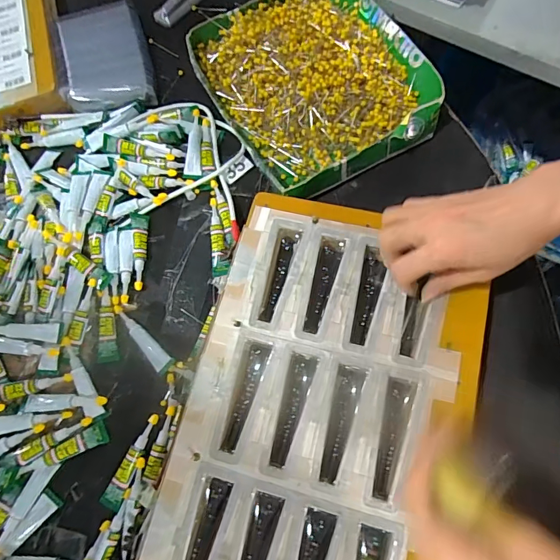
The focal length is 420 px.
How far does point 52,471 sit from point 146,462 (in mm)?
86

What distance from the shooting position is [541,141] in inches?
30.15

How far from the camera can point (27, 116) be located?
49.1 cm

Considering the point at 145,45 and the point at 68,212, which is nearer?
the point at 68,212

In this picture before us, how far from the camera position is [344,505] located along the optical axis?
1.034ft

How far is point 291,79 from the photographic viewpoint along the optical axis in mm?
464

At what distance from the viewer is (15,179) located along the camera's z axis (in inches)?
18.72

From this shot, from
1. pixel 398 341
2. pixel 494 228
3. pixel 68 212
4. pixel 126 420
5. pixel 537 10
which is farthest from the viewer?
pixel 537 10

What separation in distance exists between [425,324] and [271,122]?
279 mm

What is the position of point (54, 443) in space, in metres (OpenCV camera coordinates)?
(-0.202, 0.147, 0.376)

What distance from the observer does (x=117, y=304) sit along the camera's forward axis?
16.51 inches

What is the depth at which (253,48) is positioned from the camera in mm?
472

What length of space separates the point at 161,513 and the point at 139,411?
0.314 ft

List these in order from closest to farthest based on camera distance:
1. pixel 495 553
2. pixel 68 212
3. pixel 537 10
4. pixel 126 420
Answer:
pixel 495 553 < pixel 126 420 < pixel 68 212 < pixel 537 10

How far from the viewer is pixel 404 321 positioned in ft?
1.168

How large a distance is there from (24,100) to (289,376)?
1.429 feet

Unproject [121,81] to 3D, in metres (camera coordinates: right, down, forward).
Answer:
(-0.184, -0.230, 0.488)

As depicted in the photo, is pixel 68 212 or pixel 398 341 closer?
pixel 398 341

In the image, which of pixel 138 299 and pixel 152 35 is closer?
pixel 138 299

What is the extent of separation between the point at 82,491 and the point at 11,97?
43.2 cm

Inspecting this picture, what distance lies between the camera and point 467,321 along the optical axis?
348 mm

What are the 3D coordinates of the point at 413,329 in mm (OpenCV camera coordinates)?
(114, 42, 353)

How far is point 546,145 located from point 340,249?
62.2 cm
